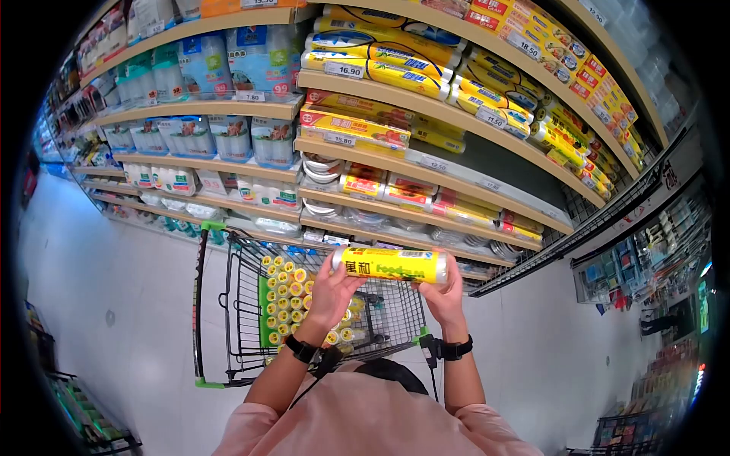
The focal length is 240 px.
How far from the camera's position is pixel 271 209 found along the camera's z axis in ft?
3.300

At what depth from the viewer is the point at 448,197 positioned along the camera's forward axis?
87.4 centimetres

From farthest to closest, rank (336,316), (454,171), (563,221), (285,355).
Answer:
(563,221)
(454,171)
(336,316)
(285,355)

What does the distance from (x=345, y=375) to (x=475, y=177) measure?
2.224 ft

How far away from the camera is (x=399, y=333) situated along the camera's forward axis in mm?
1068

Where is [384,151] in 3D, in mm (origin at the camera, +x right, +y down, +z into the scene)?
(29, -258, 662)

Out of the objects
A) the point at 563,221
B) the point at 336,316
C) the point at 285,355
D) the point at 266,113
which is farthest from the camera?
the point at 563,221

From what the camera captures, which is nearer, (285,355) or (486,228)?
(285,355)

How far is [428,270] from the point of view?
0.365 metres

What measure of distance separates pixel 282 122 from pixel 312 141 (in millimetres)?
113

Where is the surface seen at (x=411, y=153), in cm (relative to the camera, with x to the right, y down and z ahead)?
(11.2, -26.5, 68.9)

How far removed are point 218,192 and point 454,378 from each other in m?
1.165

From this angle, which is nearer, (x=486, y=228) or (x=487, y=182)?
(x=487, y=182)

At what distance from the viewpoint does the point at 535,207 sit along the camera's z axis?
0.749 meters

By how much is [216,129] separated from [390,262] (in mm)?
713

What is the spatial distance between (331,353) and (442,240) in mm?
829

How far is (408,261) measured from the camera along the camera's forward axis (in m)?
0.380

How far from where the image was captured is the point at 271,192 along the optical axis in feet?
2.950

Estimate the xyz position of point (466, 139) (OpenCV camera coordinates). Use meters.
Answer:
(0.324, -0.352, 0.734)

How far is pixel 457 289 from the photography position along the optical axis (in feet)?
1.294

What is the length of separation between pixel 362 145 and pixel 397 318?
0.810 m

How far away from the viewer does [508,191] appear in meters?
0.722

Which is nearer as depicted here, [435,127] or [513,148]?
[513,148]
